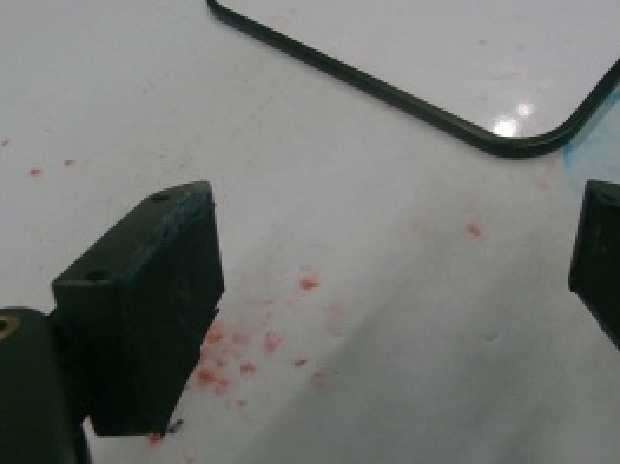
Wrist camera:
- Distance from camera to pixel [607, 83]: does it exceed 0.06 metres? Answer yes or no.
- yes
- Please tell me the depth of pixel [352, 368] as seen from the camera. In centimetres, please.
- 11.9 centimetres
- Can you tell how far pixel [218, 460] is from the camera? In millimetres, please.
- 116 millimetres
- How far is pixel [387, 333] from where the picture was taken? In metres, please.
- 0.122 metres
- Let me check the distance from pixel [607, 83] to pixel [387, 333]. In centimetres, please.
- 9.8 centimetres
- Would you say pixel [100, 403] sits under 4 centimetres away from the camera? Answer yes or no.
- no
